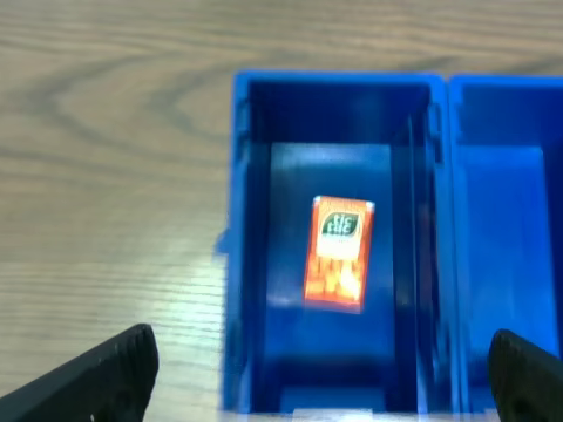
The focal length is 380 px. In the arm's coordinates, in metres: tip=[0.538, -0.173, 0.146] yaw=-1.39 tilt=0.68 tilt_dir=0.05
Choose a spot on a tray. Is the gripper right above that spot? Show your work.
Tray: at (346, 352)
Going straight down, the gripper lands at: (304, 316)
Offset right in the image: about 0.027 m
Offset up in the image: about -0.021 m
Image right, in the arm's axes = (cos(yaw), sin(yaw)) = (cos(-1.39), sin(-1.39)) = (0.180, -0.984)
Image up, in the arm's axes = (-sin(yaw), cos(yaw)) = (0.984, 0.180)
Move = offset right * image right + offset up * image up = 0.027 * (0.180, -0.984) + (-0.021) * (0.984, 0.180) = (-0.016, -0.030) m
New position = tip + move = (0.538, -0.173) + (-0.016, -0.030) = (0.522, -0.203) m
Length of the move = sqrt((-0.016)^2 + (-0.030)^2) = 0.034 m
Lined up (within 0.02 m)? 0.034 >= 0.02, so no
